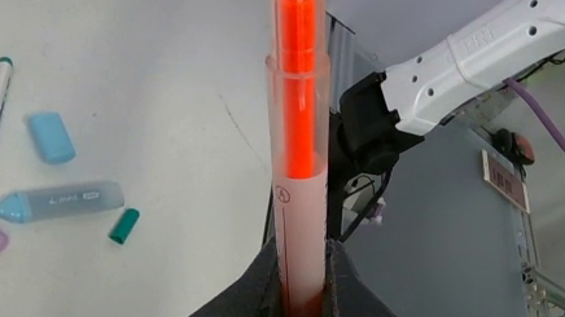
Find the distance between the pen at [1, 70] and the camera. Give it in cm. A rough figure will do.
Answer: 40 centimeters
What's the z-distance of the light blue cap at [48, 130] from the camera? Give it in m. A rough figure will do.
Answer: 0.40 meters
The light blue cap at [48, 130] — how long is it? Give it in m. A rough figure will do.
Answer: 0.04 meters
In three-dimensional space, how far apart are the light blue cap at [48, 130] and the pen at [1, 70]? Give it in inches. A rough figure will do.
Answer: 2 inches
